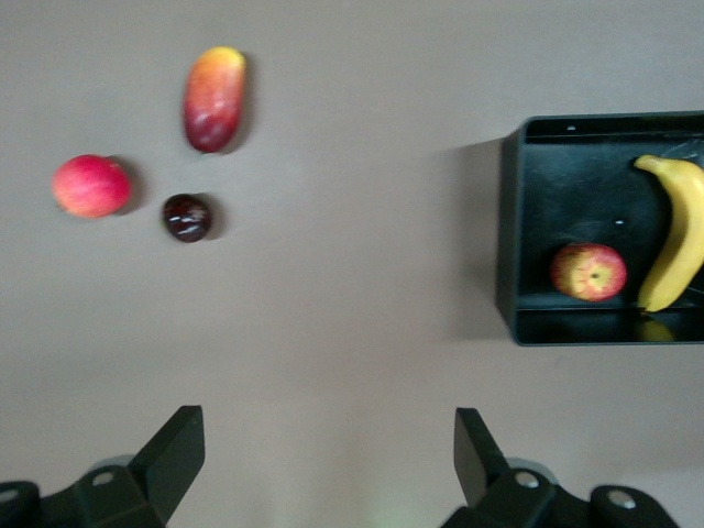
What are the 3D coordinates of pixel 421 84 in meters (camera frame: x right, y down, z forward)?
(0.080, -0.222, 0.510)

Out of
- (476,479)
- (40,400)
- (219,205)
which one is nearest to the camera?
(476,479)

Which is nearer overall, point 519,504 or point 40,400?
point 519,504

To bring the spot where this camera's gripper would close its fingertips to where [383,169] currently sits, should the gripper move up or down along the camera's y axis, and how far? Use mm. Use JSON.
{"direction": "up", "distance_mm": 186}

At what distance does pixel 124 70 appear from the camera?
0.523m

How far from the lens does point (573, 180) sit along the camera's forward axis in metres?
0.526

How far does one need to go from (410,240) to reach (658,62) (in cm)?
35.3

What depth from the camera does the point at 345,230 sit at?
55.2 cm

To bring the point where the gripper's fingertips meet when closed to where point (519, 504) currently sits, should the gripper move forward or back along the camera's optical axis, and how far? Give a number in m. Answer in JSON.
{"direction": "back", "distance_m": 0.069}

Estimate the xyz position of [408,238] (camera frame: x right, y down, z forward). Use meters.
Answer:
(0.068, -0.039, 0.551)

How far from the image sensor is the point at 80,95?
53.2 centimetres

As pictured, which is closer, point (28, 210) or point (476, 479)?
point (476, 479)

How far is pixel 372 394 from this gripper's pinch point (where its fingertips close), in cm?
45.1

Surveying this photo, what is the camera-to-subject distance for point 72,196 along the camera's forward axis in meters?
0.496

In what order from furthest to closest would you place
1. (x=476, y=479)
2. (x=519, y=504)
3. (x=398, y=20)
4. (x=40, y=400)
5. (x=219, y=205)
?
(x=40, y=400), (x=219, y=205), (x=398, y=20), (x=476, y=479), (x=519, y=504)

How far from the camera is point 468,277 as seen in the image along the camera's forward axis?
0.559 m

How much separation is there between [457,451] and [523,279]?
452 mm

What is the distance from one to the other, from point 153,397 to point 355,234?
1.252ft

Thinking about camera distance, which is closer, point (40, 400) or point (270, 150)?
point (270, 150)

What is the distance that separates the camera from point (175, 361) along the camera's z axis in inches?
23.78

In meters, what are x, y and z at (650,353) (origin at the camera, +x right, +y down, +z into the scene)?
(0.398, 0.115, 0.570)

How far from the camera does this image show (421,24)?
1.628 ft

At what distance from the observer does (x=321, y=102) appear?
520 mm

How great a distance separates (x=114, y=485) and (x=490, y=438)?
102 mm

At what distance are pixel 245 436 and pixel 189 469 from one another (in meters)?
0.527

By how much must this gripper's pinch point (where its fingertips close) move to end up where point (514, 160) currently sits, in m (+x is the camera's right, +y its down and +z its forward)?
(0.178, -0.177, 0.285)

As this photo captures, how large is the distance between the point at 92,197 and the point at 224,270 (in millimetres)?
175
